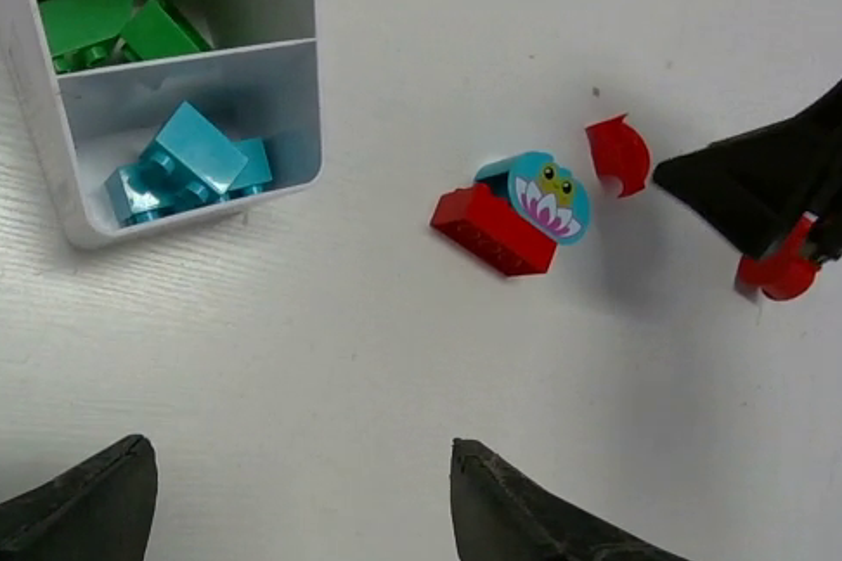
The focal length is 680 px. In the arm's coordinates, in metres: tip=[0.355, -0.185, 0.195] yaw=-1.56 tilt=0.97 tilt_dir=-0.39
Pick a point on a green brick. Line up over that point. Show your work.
Green brick: pixel (158, 33)
Spot straight below the gripper: (117, 404)
Gap right in the image ≈ 0.005 m
Gap up in the image ≈ 0.147 m
Image right, in the arm's axes = (cos(yaw), sin(yaw)) = (cos(-1.56), sin(-1.56)) = (0.011, -1.000)
Image up, in the arm's axes = (-sin(yaw), cos(yaw)) = (1.000, 0.011)
Move = gap right × image right + gap up × image up = 0.005 × (0.011, -1.000) + 0.147 × (1.000, 0.011) = (0.147, -0.003) m
New position = tip + move = (0.355, -0.185) + (0.147, -0.003) = (0.502, -0.188) m
Length of the move = √(0.147² + (-0.003)²) = 0.147 m
Lined up already (within 0.02 m)? 0.147 ≥ 0.02, so no
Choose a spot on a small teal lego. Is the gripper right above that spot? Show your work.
Small teal lego: pixel (189, 154)
Spot straight below the gripper: (117, 404)
Gap right in the image ≈ 0.011 m
Gap up in the image ≈ 0.095 m
Image right, in the arm's axes = (cos(yaw), sin(yaw)) = (cos(-1.56), sin(-1.56)) = (0.011, -1.000)
Image up, in the arm's axes = (-sin(yaw), cos(yaw)) = (1.000, 0.011)
Move = gap right × image right + gap up × image up = 0.011 × (0.011, -1.000) + 0.095 × (1.000, 0.011) = (0.095, -0.010) m
New position = tip + move = (0.355, -0.185) + (0.095, -0.010) = (0.450, -0.195) m
Length of the move = √(0.095² + (-0.010)²) = 0.096 m
Lined up (within 0.02 m)? 0.096 ≥ 0.02, so no
